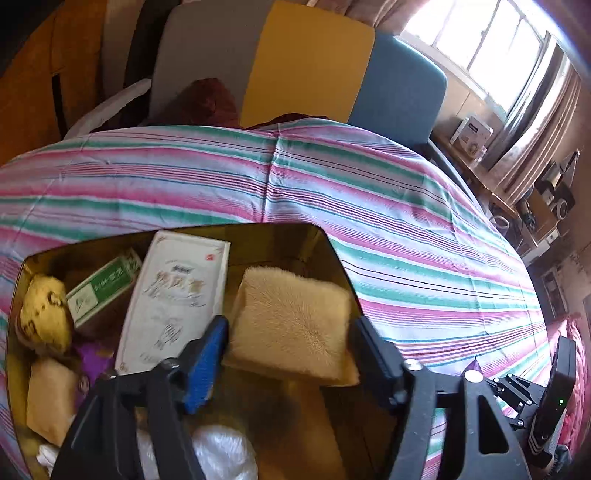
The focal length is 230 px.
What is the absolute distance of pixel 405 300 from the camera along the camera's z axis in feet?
0.756

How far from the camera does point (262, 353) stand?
95 millimetres

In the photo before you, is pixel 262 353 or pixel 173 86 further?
pixel 173 86

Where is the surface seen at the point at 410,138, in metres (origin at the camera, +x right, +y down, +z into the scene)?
(0.484, -0.481, 0.735)

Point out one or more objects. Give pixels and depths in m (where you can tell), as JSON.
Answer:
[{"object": "sofa chair", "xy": [295, 74], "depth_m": 0.575}, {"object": "green-and-white carton", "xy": [103, 288], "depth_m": 0.116}, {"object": "yellow ball", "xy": [44, 318]}, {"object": "gold-lined box", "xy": [334, 255], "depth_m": 0.161}, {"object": "tan sponge", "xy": [291, 325], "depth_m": 0.103}, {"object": "white carton", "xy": [177, 299], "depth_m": 0.112}]

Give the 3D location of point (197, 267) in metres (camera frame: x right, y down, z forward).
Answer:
(-0.055, 0.006, 0.126)

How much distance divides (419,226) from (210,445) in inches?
14.64

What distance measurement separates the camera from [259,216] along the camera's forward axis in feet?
0.785

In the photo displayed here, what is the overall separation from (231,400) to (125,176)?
0.281 meters

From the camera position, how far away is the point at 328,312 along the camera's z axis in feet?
0.359

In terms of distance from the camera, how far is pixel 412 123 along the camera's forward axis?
0.690 m

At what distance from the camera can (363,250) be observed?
0.251 metres

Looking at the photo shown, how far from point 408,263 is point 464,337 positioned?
0.136 meters

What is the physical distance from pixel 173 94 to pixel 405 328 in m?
0.934

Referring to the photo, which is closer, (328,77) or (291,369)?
(291,369)

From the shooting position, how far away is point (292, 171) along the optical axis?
29.7 centimetres

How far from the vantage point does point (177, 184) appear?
23.4 centimetres

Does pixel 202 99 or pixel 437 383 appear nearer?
pixel 437 383
